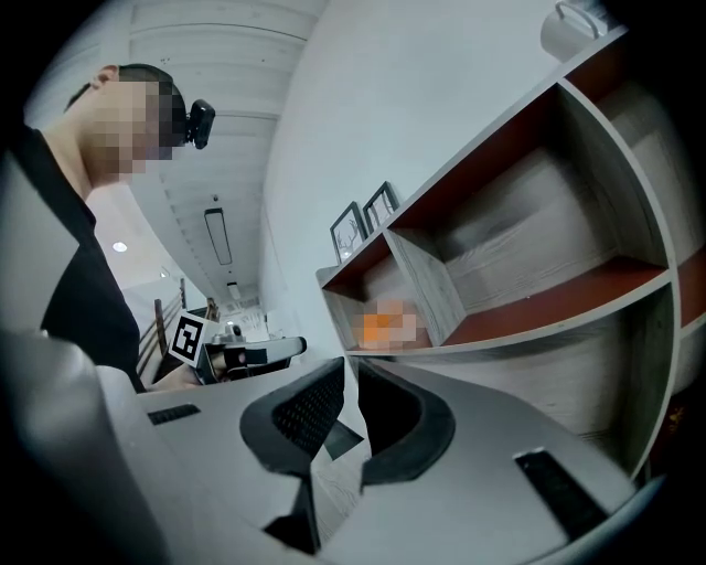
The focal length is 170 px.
The spot at (237, 368) sits 18.2 cm from the camera.
From the lens, the spot at (284, 242) is about 122.3 cm away.
The spot at (242, 310) sits 481.5 cm from the camera.
Between the spot at (305, 130) and the spot at (237, 368), the distance is 102.8 cm.
Seen from the camera, the spot at (243, 162) lies at a depth of 130.4 cm.
Out of the spot at (482, 196) and the spot at (305, 130), closest to the camera is the spot at (482, 196).
